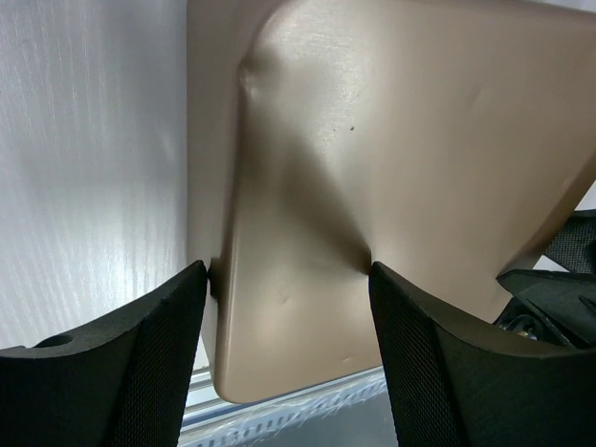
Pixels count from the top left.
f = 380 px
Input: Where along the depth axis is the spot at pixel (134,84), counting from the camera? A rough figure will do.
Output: 137 millimetres
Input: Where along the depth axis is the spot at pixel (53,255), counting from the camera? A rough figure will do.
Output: 162 millimetres
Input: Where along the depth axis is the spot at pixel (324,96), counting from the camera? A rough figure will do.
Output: 100 millimetres
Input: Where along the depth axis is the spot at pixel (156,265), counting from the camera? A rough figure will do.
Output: 189 millimetres
